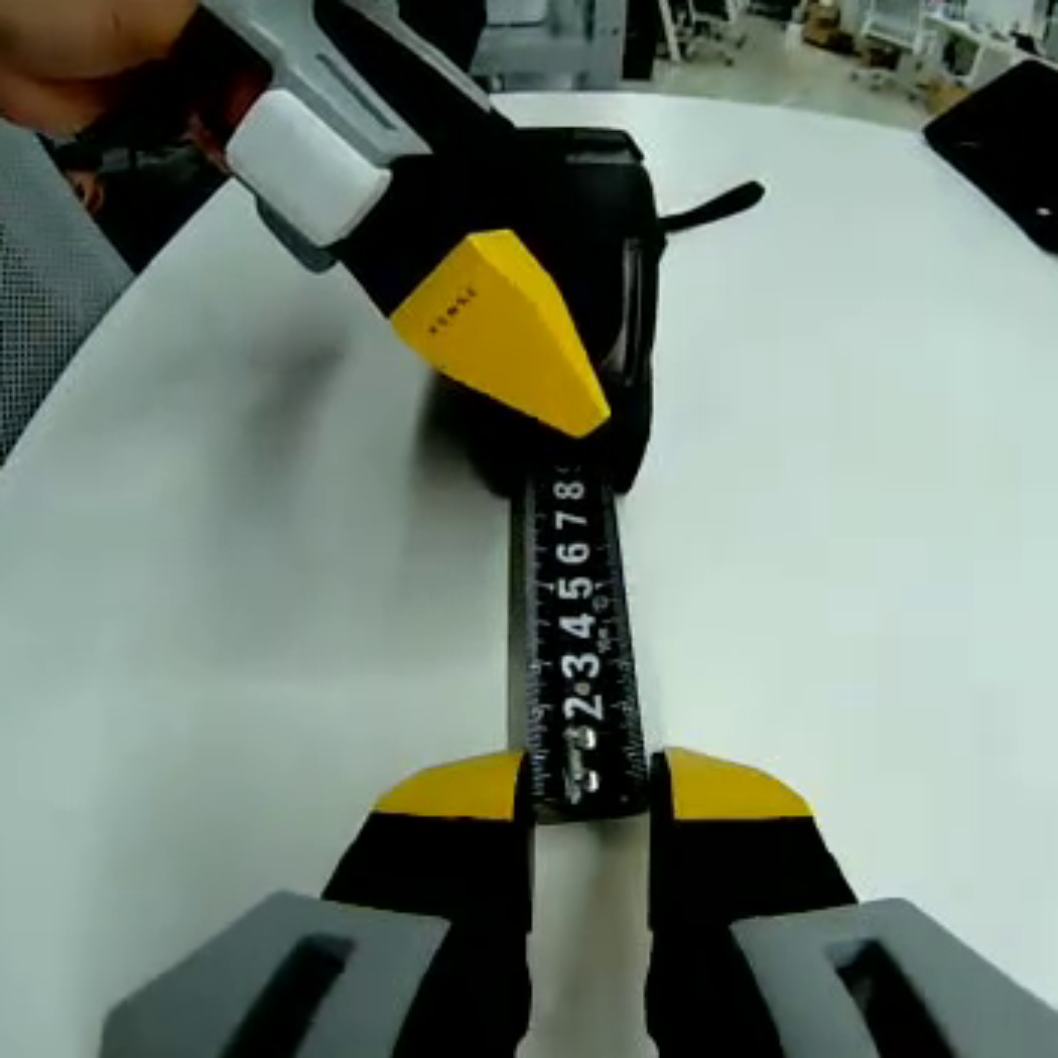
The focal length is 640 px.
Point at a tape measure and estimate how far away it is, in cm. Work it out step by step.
Location: (569, 587)
Edges: (525, 649), (630, 636)
Size in pixels = sqrt((630 - 525)**2 + (649 - 636)**2) = 106 px
Real size ~ 2.2 cm
Depth = focal length * real size / size in pixels = 640 * 2.2 / 106 = 13.3 cm
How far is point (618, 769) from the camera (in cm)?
10.8
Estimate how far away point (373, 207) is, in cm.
11.8
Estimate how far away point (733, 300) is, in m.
0.27
